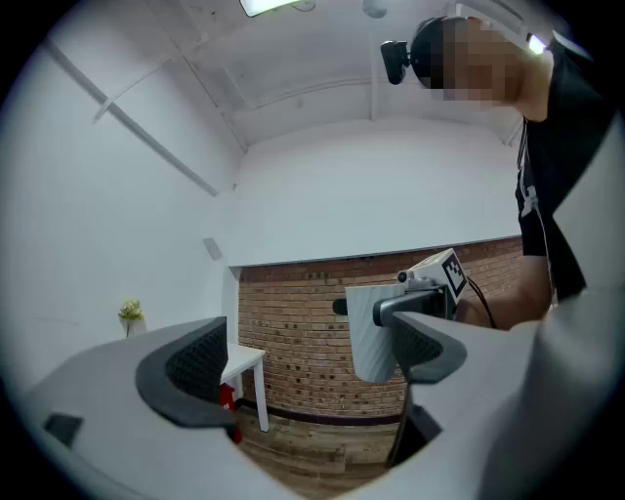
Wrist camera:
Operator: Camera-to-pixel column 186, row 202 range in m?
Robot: 0.994 m
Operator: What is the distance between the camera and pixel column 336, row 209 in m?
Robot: 1.184 m
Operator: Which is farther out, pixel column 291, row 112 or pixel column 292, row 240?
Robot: Pixel column 291, row 112
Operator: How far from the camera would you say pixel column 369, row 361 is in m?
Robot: 0.159 m
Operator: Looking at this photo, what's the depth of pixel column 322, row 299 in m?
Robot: 1.141 m
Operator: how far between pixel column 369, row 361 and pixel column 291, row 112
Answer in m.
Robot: 2.177 m
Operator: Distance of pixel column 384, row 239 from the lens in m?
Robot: 1.036 m
